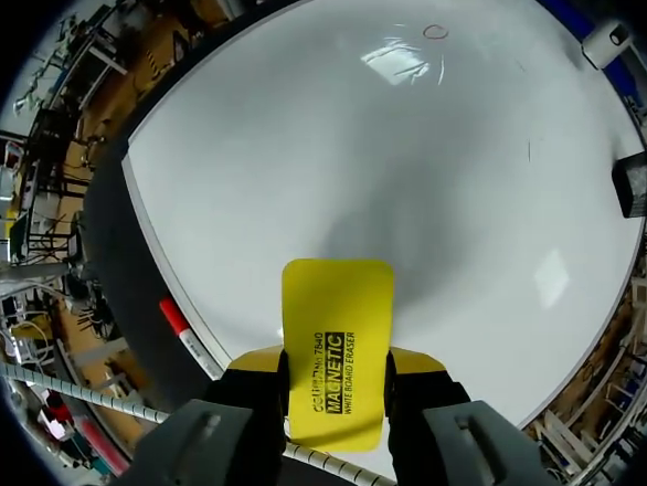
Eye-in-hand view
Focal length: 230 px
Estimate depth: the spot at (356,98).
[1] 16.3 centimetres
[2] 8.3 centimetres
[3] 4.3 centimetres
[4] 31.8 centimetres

[1] 16.3 centimetres

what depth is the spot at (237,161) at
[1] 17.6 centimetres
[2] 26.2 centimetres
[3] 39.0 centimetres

[1] 17.6 centimetres

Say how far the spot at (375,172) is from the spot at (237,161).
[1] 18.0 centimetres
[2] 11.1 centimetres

[2] 11.1 centimetres

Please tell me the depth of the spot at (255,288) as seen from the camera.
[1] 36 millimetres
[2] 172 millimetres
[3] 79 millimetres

[2] 172 millimetres

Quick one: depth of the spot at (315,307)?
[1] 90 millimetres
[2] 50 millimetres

[1] 90 millimetres

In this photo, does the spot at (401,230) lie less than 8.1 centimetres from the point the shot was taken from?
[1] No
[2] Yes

[1] No

